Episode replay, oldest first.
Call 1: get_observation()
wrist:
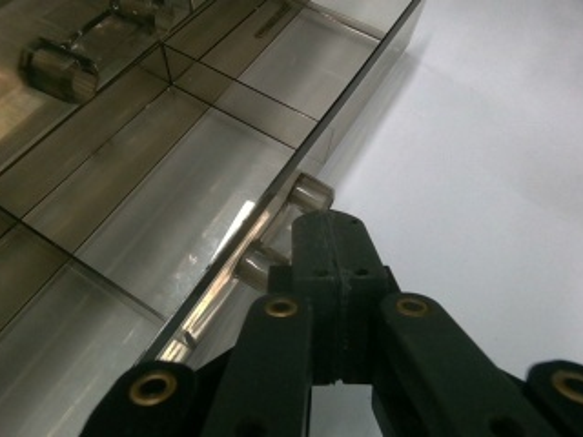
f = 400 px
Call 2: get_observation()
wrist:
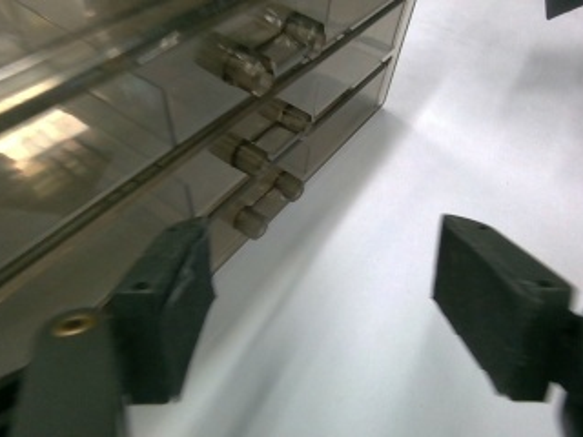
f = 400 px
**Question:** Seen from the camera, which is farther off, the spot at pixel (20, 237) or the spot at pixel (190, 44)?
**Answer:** The spot at pixel (190, 44).

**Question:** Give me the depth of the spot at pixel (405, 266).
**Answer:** 17.4 cm.

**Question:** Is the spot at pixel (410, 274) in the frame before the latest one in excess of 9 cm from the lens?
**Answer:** Yes.

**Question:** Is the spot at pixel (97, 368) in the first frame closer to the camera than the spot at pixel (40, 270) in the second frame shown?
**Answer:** No.

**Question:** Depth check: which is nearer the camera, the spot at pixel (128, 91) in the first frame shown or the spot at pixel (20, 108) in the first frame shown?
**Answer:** The spot at pixel (20, 108) in the first frame shown.

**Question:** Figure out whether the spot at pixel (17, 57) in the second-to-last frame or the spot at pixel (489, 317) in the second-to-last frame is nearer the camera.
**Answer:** The spot at pixel (17, 57) in the second-to-last frame.

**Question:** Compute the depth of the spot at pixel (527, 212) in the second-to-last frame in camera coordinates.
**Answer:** 13.9 cm.

